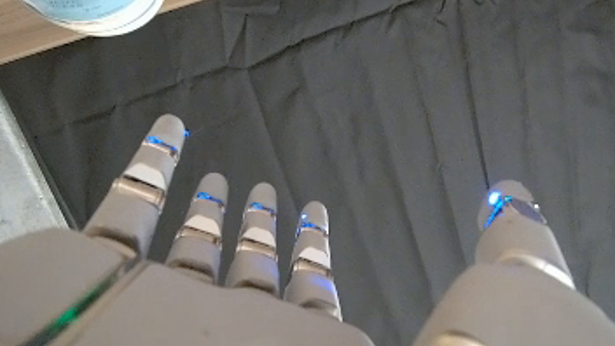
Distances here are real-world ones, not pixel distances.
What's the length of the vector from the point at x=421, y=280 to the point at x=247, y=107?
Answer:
Somewhere around 46.8 centimeters.
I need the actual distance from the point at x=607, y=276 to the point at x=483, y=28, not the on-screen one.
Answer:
About 55.6 centimeters.
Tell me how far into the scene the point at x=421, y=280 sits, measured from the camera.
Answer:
77.4 centimeters from the camera.
